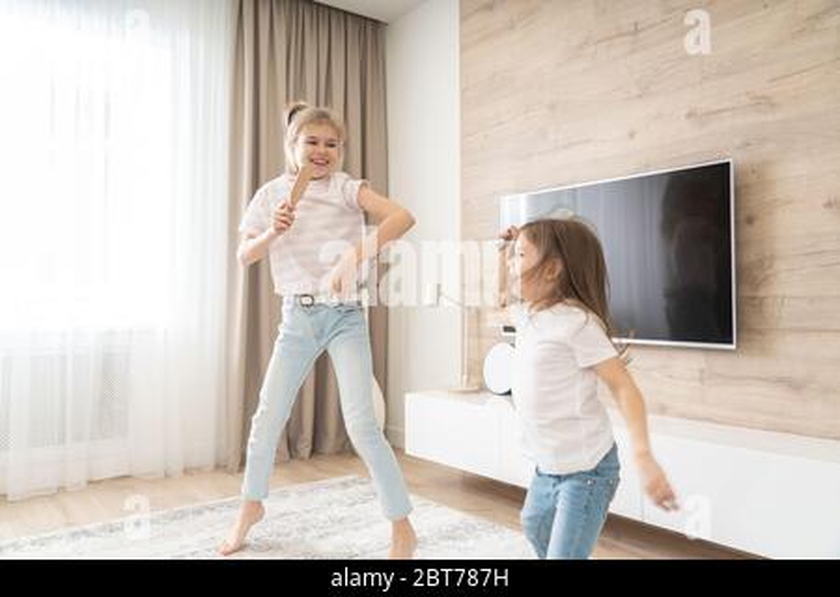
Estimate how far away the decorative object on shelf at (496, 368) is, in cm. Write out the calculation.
Edges: (499, 342), (496, 394)
Physical span ≈ 23.2 cm
Span in pixels = √((499 − 496)² + (394 − 342)²) = 52 px
Focal length ≈ 690 px
Distance = focal length × physical span / span in pixels = 690 × 23.2 / 52 = 307.8 cm
